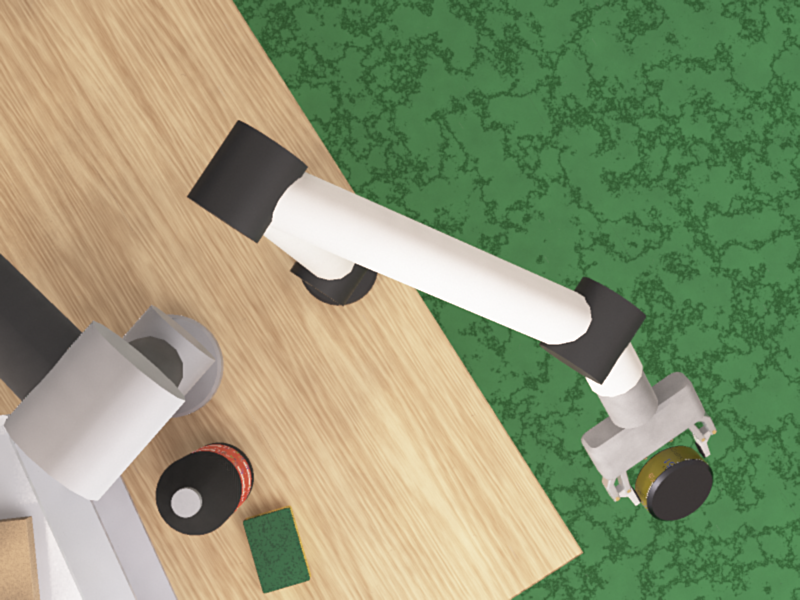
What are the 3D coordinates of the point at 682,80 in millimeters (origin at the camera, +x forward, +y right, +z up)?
(2787, 545, 423)

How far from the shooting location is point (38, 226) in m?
1.832

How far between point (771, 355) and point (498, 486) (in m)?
1.118

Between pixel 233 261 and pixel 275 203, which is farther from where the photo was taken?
pixel 233 261

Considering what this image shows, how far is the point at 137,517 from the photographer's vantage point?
5.936 feet

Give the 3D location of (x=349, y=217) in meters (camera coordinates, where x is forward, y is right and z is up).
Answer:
(1.304, -0.046, 0.074)

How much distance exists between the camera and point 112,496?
5.938ft

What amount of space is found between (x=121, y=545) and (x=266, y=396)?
0.259 metres

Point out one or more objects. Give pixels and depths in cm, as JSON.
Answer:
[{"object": "sponge", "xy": [277, 549], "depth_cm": 179.1}, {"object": "bottle", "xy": [204, 488], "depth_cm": 154.6}]

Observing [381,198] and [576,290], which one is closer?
[576,290]

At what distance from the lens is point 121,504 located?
1.810 metres

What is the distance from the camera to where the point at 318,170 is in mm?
1839

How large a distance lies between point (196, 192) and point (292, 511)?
0.659 meters

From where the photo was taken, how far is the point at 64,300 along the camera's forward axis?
1.829 metres

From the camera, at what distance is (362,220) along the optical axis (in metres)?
1.310

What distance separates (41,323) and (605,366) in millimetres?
559

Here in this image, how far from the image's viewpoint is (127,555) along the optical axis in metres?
1.807

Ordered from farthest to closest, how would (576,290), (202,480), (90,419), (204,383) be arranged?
(204,383), (202,480), (576,290), (90,419)
